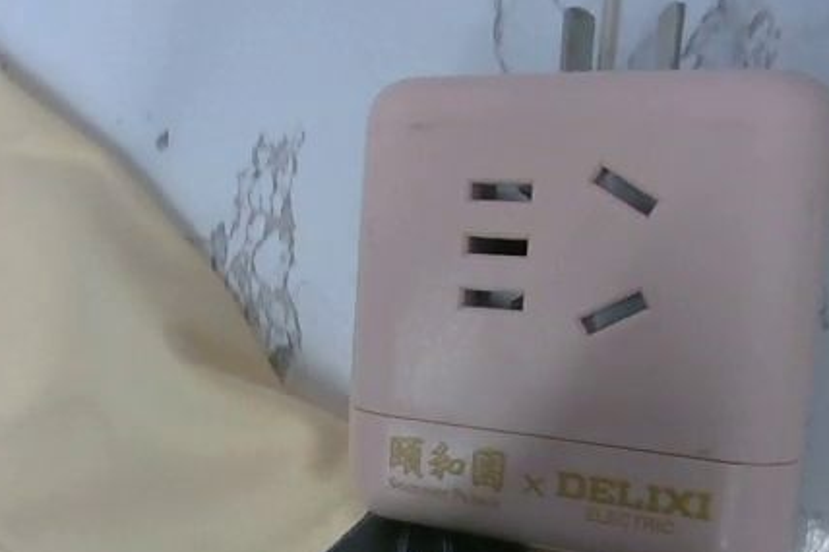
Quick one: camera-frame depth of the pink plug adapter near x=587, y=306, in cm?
Somewhere near 8.6 cm.
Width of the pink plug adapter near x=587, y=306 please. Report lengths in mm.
Close to 54 mm.
